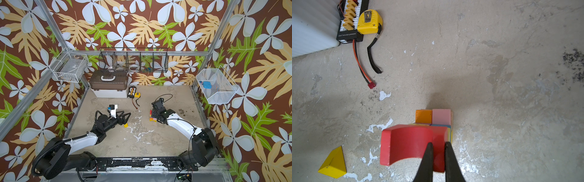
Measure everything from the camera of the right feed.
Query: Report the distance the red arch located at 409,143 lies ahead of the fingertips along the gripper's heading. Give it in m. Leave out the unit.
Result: 0.011
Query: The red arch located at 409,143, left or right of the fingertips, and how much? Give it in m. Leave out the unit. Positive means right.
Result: -0.029
